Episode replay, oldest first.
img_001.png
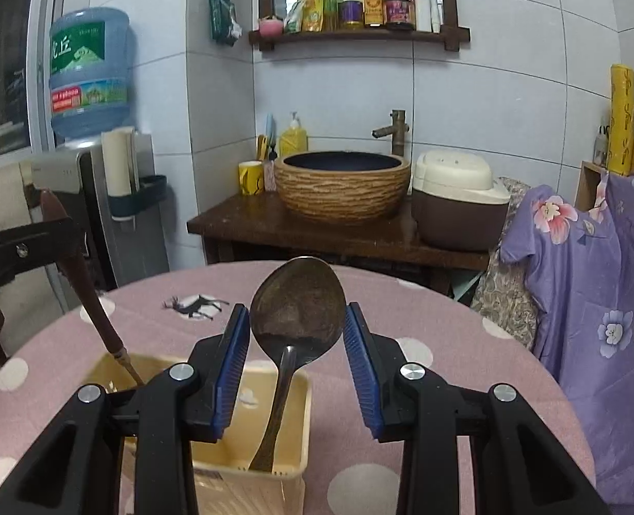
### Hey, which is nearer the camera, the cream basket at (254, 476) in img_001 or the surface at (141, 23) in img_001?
cream basket at (254, 476) in img_001

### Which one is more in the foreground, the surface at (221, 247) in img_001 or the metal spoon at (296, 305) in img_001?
metal spoon at (296, 305) in img_001

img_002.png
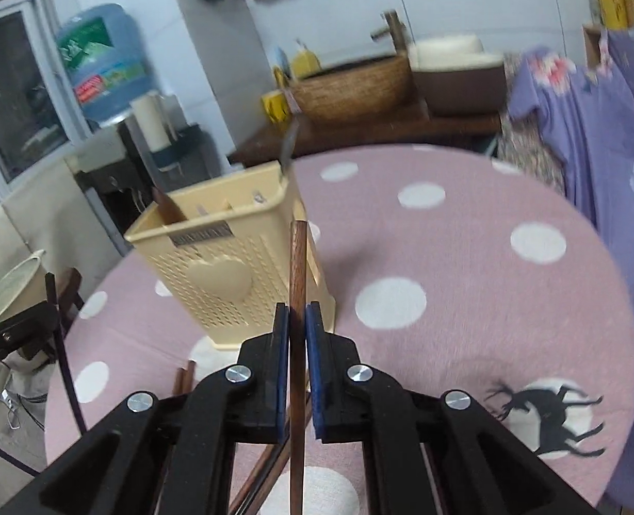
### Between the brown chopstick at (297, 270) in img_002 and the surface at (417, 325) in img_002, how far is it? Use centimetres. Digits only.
18.8

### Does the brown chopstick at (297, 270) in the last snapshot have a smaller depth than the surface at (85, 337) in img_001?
yes

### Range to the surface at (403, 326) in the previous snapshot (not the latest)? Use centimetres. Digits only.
44.9

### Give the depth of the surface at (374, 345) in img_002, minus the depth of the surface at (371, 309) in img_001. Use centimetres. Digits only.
-21.6

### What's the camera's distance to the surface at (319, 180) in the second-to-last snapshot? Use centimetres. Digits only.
71.7

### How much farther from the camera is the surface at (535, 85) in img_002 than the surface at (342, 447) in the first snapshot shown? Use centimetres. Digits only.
22.5

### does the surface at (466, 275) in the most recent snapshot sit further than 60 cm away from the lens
no

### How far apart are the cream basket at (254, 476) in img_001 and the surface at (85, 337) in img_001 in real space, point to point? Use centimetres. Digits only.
42.1

